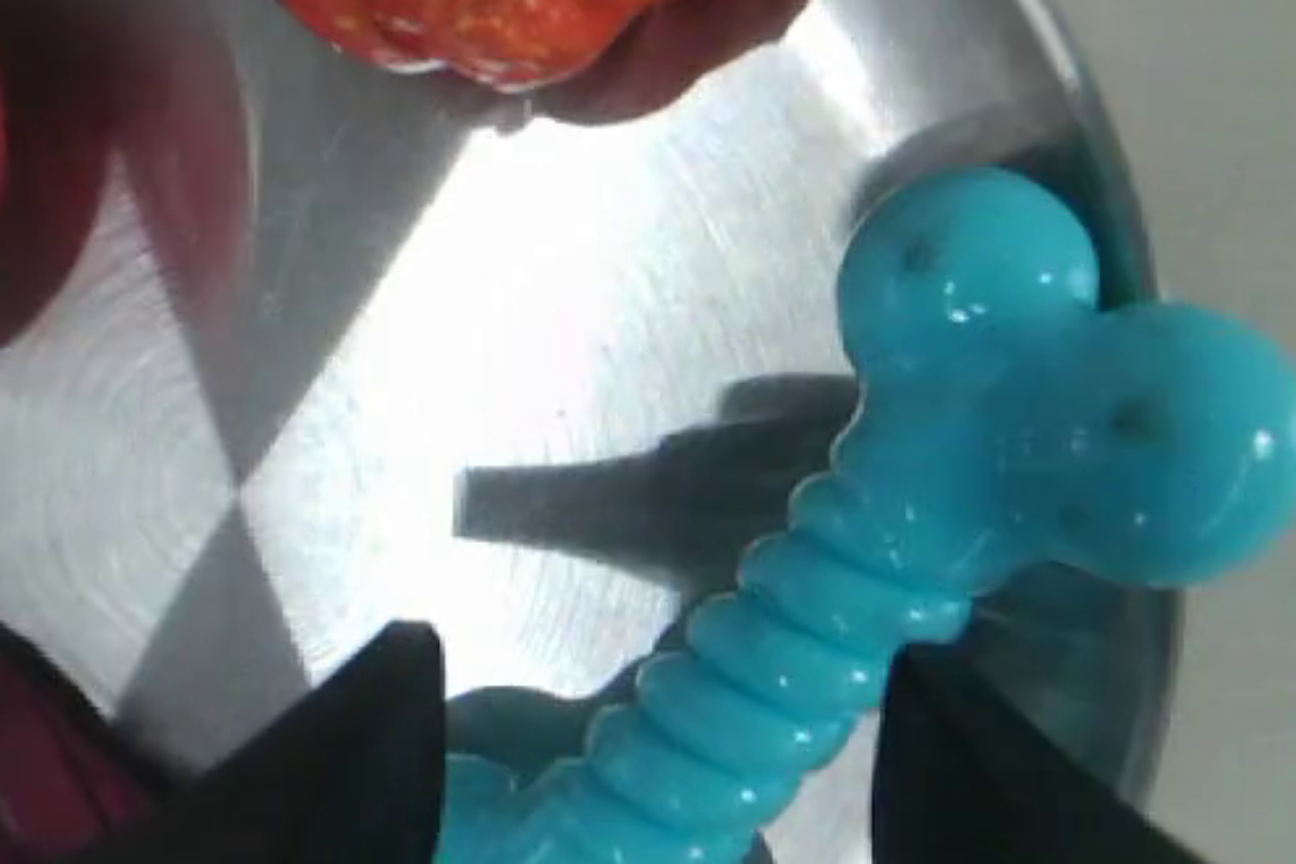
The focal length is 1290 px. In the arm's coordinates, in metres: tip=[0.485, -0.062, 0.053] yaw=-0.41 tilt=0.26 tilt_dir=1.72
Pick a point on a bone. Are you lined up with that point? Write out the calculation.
Bone: pixel (849, 587)
Going straight down, the gripper lands at: (682, 650)
Error right in the image ≈ 0.019 m
Error up in the image ≈ 0.008 m
Image right, in the arm's axes = (cos(yaw), sin(yaw)) = (cos(-0.41), sin(-0.41)) = (0.917, -0.399)
Image up, in the arm's axes = (-sin(yaw), cos(yaw)) = (0.399, 0.917)
Move = error right × image right + error up × image up = 0.019 × (0.917, -0.399) + 0.008 × (0.399, 0.917) = (0.021, 0.000) m
New position = tip + move = (0.485, -0.062) + (0.021, 0.000) = (0.506, -0.062) m
Distance to move = √(0.021² + 0.000²) = 0.021 m
Lined up (within 0.02 m)? 0.021 ≥ 0.02, so no
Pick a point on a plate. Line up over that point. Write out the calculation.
Plate: pixel (407, 352)
Going straight down, the gripper lands at: (682, 650)
Error right in the image ≈ -0.044 m
Error up in the image ≈ 0.030 m
Image right, in the arm's axes = (cos(yaw), sin(yaw)) = (cos(-0.41), sin(-0.41)) = (0.917, -0.399)
Image up, in the arm's axes = (-sin(yaw), cos(yaw)) = (0.399, 0.917)
Move = error right × image right + error up × image up = -0.044 × (0.917, -0.399) + 0.030 × (0.399, 0.917) = (-0.028, 0.045) m
New position = tip + move = (0.485, -0.062) + (-0.028, 0.045) = (0.457, -0.017) m
Distance to move = √((-0.028)² + 0.045²) = 0.053 m
Lined up already (within 0.02 m)? 0.053 ≥ 0.02, so no
